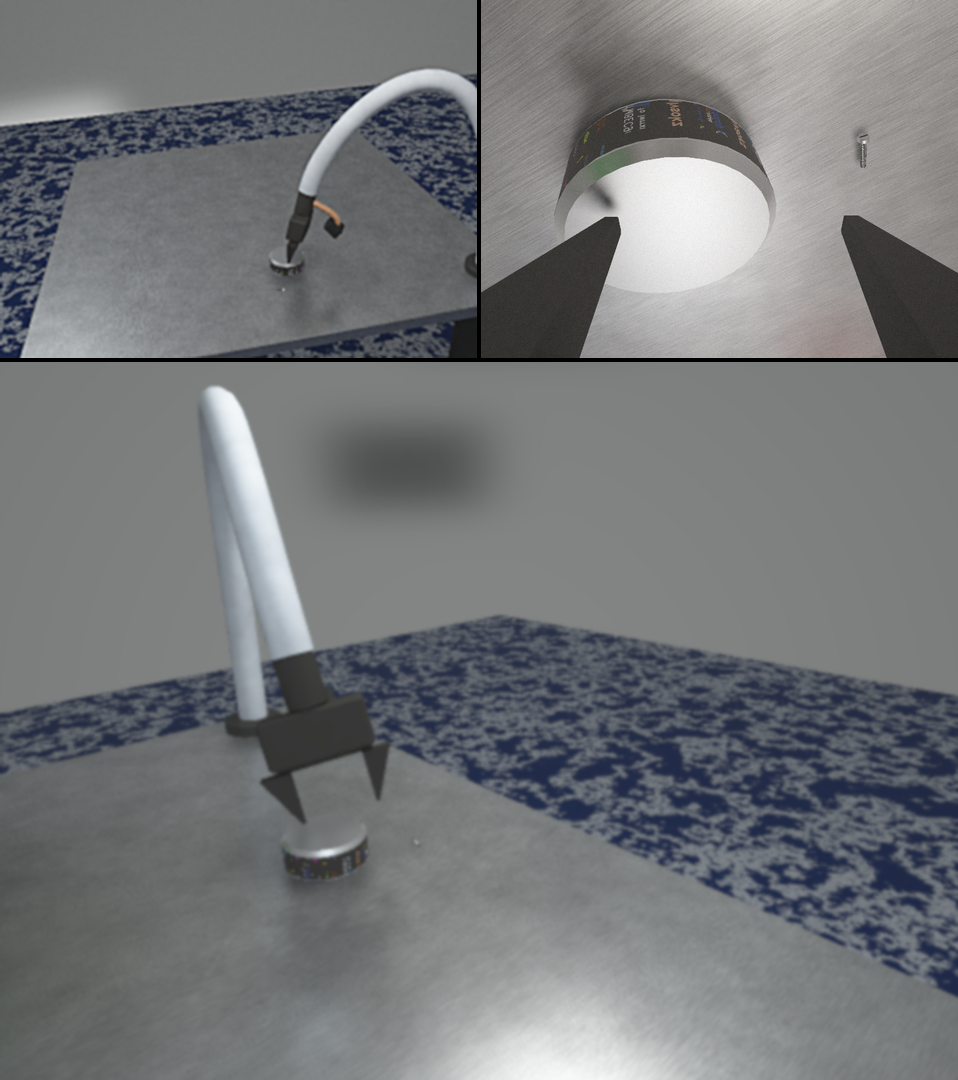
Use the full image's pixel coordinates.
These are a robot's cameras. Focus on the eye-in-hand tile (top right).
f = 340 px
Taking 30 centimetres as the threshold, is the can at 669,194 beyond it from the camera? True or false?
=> False.
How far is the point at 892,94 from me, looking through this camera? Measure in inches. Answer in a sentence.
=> Along the camera's viewing axis, the point at 892,94 is 5.8 inches out.
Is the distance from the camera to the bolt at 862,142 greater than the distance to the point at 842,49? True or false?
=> True.
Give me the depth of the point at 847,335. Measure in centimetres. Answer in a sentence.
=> The camera sees the point at 847,335 at a depth of 31.8 centimetres.
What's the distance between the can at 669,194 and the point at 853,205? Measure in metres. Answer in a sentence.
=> In the real scene, the can at 669,194 and the point at 853,205 are separated by 0.122 metres, point to point.
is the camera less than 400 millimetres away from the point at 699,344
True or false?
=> True.
